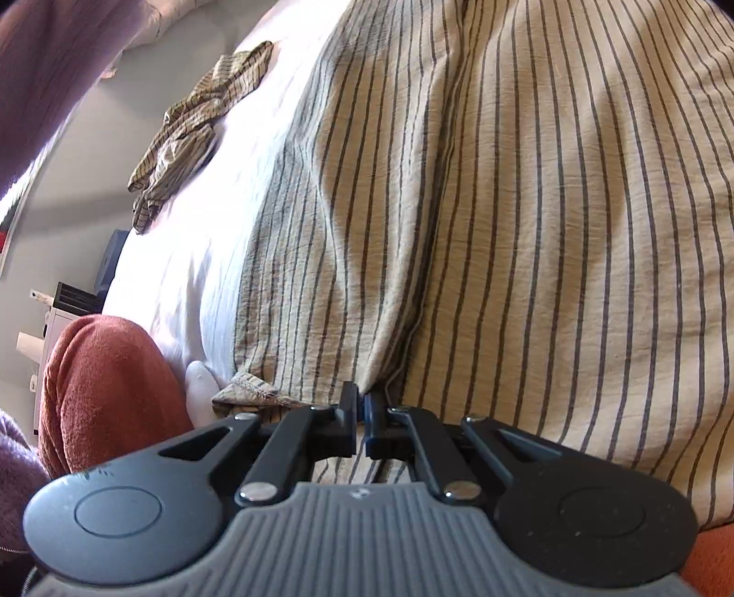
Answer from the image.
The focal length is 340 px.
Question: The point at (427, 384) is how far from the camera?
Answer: about 18.1cm

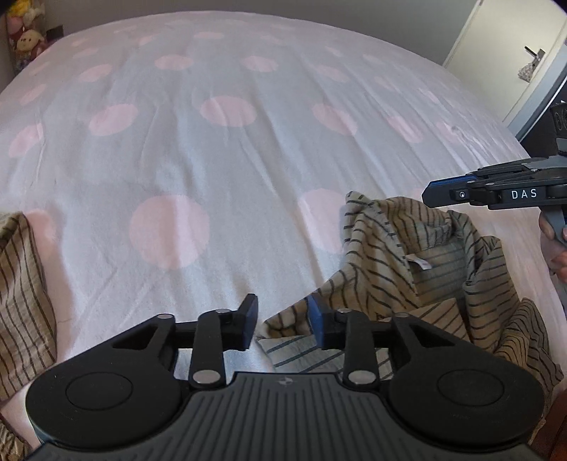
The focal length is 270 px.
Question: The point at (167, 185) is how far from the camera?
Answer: about 22.6cm

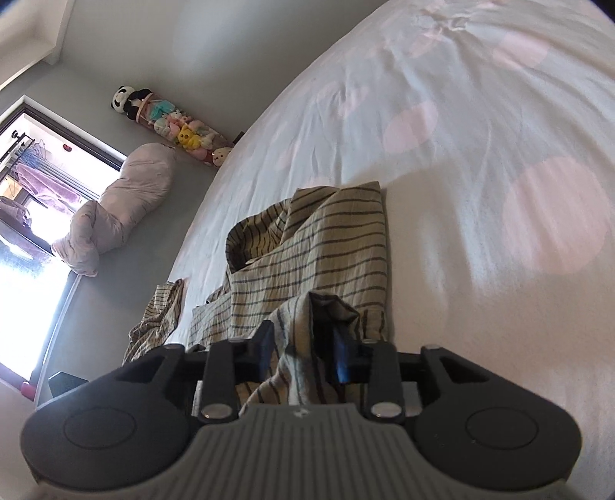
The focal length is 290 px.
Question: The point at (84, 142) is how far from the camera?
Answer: about 162.5cm

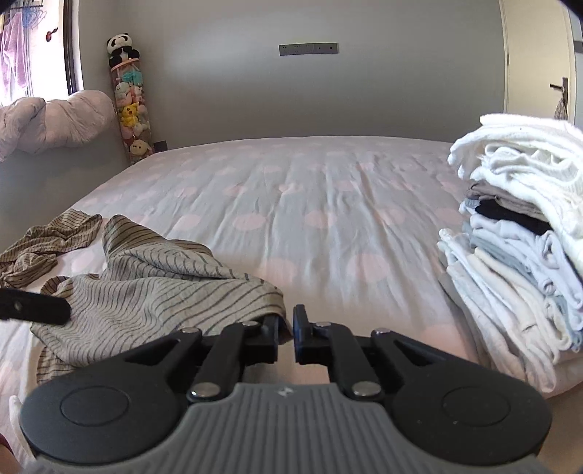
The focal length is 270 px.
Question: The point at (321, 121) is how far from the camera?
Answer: about 187.6cm

